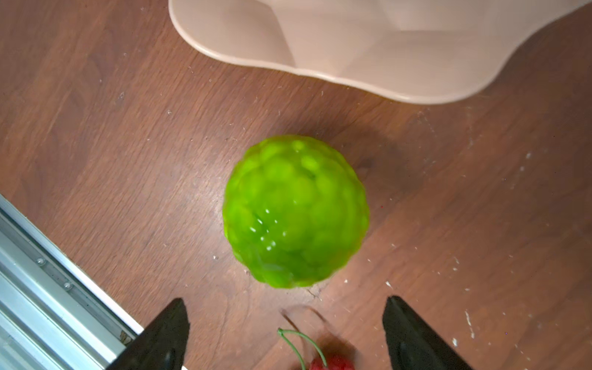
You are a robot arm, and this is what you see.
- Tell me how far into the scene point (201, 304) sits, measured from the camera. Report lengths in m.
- 0.196 m or so.
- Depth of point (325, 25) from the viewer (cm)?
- Its depth is about 12.4 cm.
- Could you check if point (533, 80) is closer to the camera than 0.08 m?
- no
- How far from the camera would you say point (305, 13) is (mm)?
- I'd estimate 128 mm.
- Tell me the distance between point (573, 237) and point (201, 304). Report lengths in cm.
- Best guess: 25.2 cm.
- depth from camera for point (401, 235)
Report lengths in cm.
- 17.1 cm from the camera.
